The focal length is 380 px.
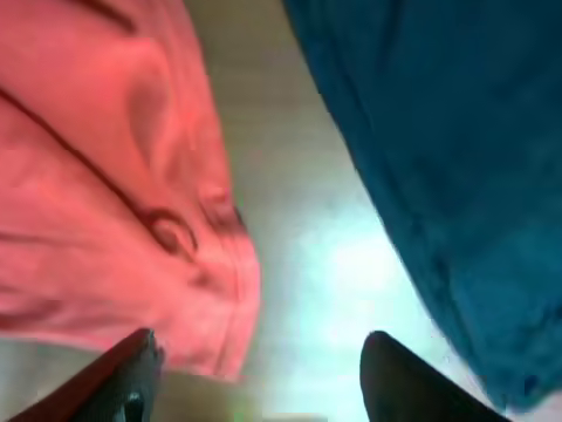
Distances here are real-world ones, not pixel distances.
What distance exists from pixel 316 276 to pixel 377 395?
0.663 ft

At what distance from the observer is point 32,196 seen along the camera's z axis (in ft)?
0.773

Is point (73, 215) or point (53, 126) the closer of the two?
point (53, 126)

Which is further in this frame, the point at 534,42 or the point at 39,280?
the point at 39,280

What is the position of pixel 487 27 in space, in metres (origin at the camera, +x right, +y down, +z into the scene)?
(0.121, -0.108, 0.228)

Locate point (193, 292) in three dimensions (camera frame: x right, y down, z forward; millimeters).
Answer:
(-65, 61, 281)

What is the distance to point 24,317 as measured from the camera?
0.892 feet

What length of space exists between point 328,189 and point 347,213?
0.024 m

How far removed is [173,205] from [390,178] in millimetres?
147

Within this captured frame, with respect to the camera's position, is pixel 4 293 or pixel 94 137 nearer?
pixel 94 137

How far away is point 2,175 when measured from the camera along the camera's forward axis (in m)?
0.228

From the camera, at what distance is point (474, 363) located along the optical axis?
0.343 meters

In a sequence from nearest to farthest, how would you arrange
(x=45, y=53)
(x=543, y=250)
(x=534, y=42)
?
(x=45, y=53) → (x=534, y=42) → (x=543, y=250)

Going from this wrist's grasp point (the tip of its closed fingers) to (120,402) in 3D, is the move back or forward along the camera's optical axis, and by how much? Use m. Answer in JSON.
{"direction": "back", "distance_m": 0.025}

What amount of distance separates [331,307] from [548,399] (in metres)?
0.248

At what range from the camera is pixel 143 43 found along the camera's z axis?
20.8 centimetres

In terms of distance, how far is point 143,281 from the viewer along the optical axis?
272mm

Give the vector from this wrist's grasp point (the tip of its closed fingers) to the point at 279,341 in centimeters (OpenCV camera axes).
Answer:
(0.4, 7.2, 21.5)

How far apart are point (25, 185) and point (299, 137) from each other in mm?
178

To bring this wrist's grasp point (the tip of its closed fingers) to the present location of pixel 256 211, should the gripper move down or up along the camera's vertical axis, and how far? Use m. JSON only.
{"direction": "up", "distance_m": 0.034}

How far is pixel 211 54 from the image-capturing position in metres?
0.216

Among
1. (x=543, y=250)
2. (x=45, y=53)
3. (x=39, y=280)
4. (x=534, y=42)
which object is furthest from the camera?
(x=543, y=250)

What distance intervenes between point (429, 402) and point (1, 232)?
279 millimetres

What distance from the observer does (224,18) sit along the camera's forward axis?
209 millimetres

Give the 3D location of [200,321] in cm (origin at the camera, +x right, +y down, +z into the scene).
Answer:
(-6.3, 8.6, 29.3)

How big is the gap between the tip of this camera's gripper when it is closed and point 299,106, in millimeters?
172

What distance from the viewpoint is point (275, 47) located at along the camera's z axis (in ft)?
0.718
